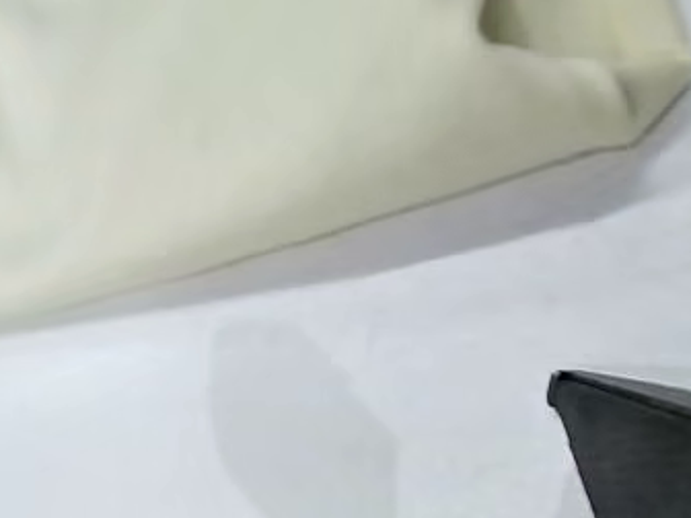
The depth of the point at 237,368 exceeds that of the point at 566,311 by 3.5 centimetres.
The depth of the point at 428,457 exceeds that of the point at 677,403 by 5.6 centimetres.
The depth of the point at 70,352 exceeds that of the point at 459,338 by 5.8 centimetres.
Measured from the camera, the point at 342,496 is 13.6 centimetres away.
The 3D distance between the point at 677,403 and the point at 70,352 comes to 17.6 centimetres.
distance from the point at 237,368 to the point at 566,311 is roughly 8.3 centimetres
